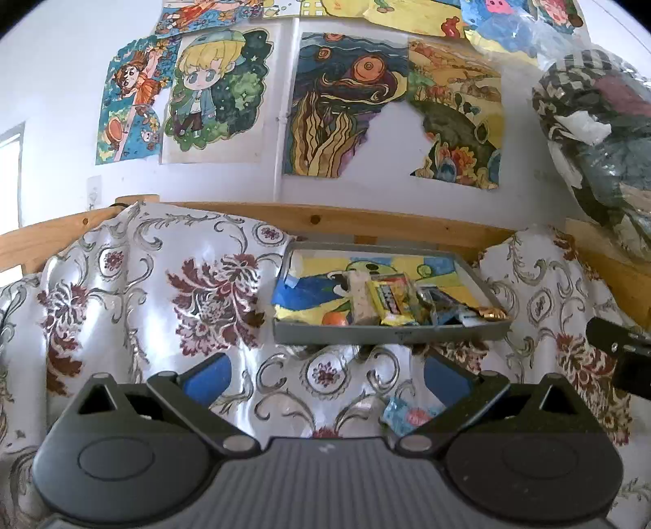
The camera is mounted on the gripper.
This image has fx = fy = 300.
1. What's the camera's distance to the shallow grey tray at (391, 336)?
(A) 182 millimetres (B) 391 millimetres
B
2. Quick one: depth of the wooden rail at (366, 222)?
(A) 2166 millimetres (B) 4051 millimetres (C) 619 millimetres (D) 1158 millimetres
C
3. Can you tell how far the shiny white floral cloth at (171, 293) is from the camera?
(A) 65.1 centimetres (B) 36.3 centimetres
B
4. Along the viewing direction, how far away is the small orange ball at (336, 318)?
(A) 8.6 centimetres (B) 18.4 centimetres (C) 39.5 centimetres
C
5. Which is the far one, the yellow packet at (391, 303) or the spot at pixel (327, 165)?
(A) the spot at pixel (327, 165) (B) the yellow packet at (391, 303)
A
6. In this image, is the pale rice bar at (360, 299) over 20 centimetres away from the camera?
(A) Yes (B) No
A
